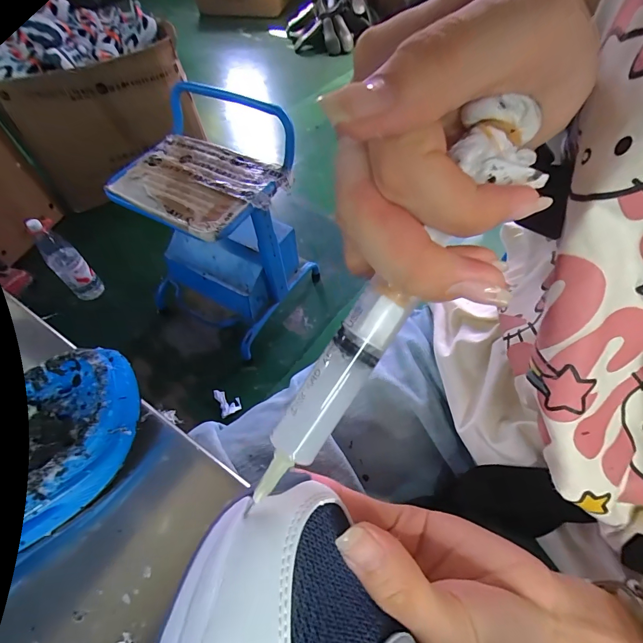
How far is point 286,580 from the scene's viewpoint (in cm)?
11.2

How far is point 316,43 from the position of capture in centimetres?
236.8

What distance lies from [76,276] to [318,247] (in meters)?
0.808

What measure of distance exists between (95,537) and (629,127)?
1.058ft

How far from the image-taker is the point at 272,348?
112.0 cm

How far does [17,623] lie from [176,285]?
1.001 m

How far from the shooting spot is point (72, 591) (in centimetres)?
20.5

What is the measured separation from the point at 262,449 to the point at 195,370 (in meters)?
0.869

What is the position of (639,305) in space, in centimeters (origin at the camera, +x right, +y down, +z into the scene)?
(13.1, -0.6, 15.3)

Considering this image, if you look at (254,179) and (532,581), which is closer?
(532,581)

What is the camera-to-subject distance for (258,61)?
233.5cm

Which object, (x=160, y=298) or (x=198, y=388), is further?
(x=160, y=298)

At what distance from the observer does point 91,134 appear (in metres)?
1.356

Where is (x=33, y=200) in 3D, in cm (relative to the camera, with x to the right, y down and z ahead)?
(-108.4, -45.4, 140.0)

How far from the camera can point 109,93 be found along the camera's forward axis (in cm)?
124.6

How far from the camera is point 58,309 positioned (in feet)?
4.016

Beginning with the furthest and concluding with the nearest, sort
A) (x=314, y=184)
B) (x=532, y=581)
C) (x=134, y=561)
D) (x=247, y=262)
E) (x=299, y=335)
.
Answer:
1. (x=314, y=184)
2. (x=299, y=335)
3. (x=247, y=262)
4. (x=134, y=561)
5. (x=532, y=581)

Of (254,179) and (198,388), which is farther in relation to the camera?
(198,388)

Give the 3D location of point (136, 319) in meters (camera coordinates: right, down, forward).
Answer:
(-0.600, -0.005, 1.207)

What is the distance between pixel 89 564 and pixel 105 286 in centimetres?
128.5

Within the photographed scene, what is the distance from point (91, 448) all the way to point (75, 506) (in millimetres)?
41

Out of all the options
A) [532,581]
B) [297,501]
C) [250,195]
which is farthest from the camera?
[250,195]

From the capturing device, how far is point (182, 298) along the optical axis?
1101mm
